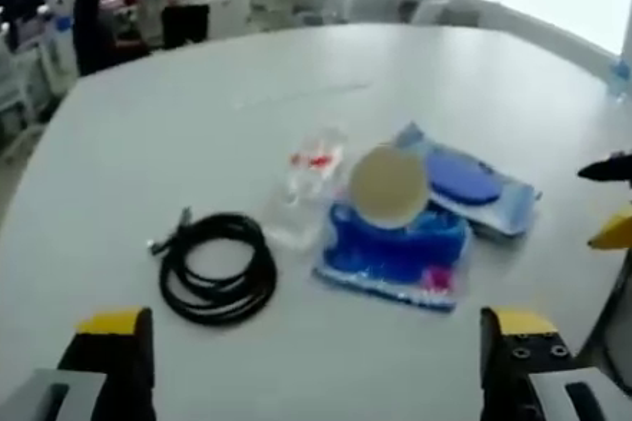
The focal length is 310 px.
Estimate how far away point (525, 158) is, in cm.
41.4
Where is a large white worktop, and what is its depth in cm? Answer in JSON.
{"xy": [274, 391], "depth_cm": 18.1}
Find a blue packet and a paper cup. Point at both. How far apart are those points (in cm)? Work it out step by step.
Blue packet: at (396, 255), depth ≈ 25.8 cm
Paper cup: at (389, 185), depth ≈ 26.4 cm
Offset across the image ≈ 6.2 cm
Depth offset = 26.4 − 25.8 = 0.6 cm
Distance = √(offset across the image² + depth offset²) = √(6.2² + 0.6²) = 6.2 cm
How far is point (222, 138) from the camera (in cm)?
43.8
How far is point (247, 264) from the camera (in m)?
0.269
